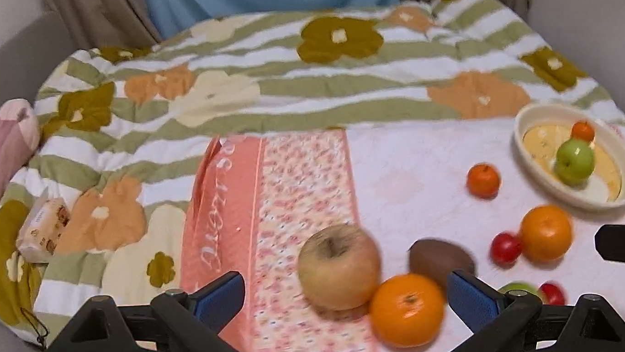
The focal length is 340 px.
Which is horizontally closer to the right edge of the image, the kiwi or the cherry tomato seen at (553,293)?
Answer: the cherry tomato
Which side, right or left, should the arm veer to deliberately nudge the kiwi?
Answer: right
If I crop a thin strip at a time from the left side, which of the cherry tomato seen at (553,293) or the pale apple stays in the picture longer?
Answer: the cherry tomato
